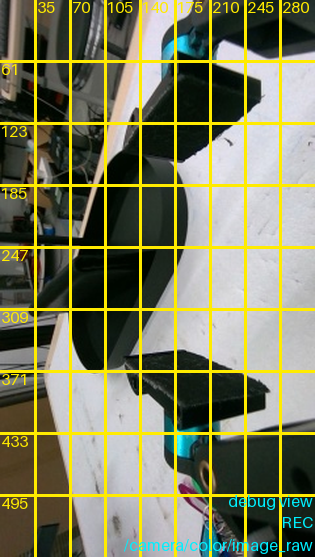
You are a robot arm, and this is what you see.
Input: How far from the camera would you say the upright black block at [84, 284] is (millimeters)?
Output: 278
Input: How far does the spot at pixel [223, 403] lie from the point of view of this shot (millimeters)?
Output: 73
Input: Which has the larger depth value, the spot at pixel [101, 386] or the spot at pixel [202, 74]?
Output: spot at pixel [101, 386]
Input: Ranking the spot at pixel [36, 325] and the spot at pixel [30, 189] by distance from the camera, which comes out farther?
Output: spot at pixel [30, 189]
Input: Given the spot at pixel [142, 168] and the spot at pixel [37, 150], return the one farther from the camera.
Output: spot at pixel [37, 150]
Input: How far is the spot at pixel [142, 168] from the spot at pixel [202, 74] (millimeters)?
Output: 266
